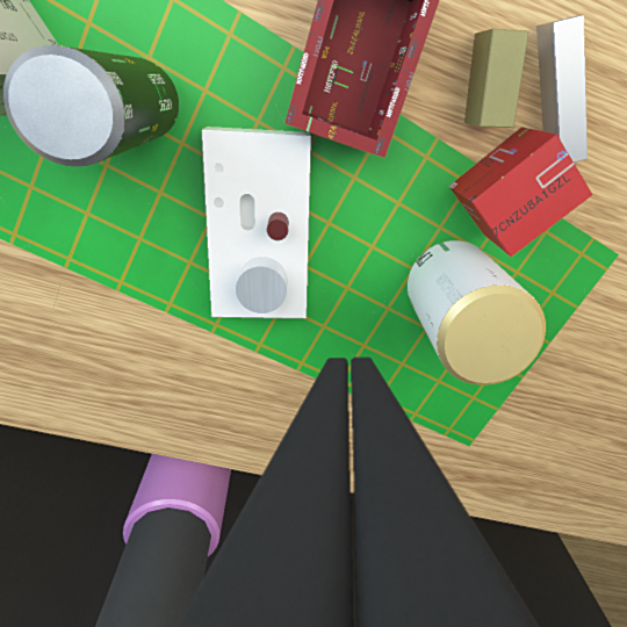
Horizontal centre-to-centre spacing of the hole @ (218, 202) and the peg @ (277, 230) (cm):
4
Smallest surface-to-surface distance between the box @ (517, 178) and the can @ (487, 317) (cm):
1
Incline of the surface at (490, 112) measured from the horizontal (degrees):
0
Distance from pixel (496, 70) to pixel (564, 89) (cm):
6
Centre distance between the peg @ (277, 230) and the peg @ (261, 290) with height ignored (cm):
5
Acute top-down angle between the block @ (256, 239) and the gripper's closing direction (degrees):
86
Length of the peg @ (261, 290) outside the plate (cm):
2
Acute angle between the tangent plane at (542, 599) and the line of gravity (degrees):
0
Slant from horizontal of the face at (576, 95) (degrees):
0
